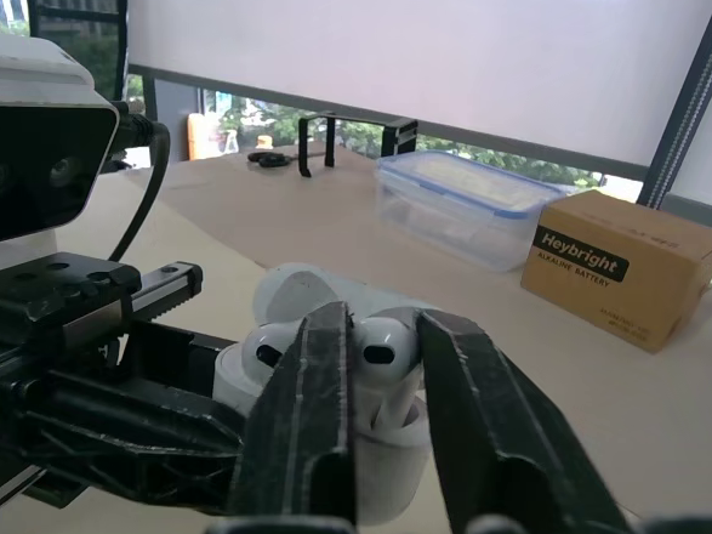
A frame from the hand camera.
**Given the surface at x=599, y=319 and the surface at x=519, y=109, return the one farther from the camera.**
surface at x=519, y=109

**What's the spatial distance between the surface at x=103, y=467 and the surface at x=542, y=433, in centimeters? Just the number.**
8.9

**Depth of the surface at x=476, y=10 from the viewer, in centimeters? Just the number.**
81.2

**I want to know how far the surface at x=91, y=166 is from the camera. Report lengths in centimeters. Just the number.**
12.5

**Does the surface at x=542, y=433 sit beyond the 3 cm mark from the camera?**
Yes

